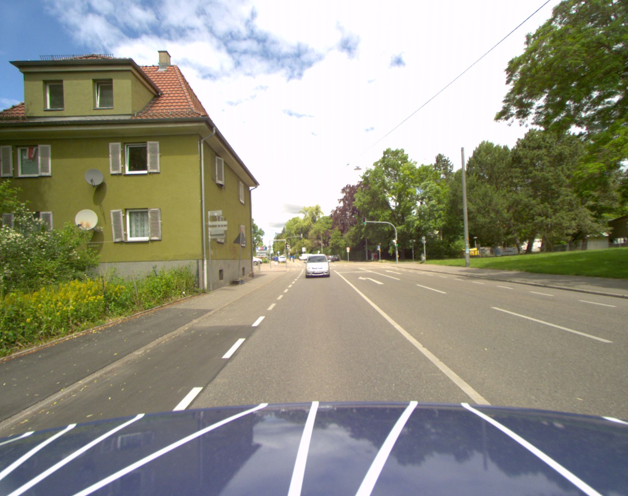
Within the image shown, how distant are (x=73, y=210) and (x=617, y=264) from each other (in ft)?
90.7

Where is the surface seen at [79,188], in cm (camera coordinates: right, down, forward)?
(-950, -238, 1194)

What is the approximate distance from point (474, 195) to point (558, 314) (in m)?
34.7

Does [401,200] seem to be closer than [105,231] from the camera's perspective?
No

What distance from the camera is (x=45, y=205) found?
1195cm

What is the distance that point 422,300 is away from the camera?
9608mm

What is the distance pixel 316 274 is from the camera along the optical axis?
19.1 m

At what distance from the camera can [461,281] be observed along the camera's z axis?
51.7 ft

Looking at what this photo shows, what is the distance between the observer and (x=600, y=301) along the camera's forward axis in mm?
9061

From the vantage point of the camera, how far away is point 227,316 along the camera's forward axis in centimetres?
829

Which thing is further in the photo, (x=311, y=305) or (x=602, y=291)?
(x=602, y=291)

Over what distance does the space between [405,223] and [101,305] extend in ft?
143

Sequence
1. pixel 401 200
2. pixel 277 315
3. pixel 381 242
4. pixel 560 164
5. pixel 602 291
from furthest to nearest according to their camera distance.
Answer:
pixel 381 242 → pixel 401 200 → pixel 560 164 → pixel 602 291 → pixel 277 315

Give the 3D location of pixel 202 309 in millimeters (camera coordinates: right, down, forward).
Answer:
(-3533, 1950, 9178)

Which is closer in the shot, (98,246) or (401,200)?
(98,246)

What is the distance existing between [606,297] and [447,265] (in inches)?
741

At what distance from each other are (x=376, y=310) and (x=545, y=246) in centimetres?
4412

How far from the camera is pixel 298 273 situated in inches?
1027

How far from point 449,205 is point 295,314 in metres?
39.7

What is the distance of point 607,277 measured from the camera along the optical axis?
12.6 meters

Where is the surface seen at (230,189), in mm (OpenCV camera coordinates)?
(-4589, -3206, 16105)

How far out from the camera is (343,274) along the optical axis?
2314 cm

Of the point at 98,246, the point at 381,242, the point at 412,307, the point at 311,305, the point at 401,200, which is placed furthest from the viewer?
the point at 381,242
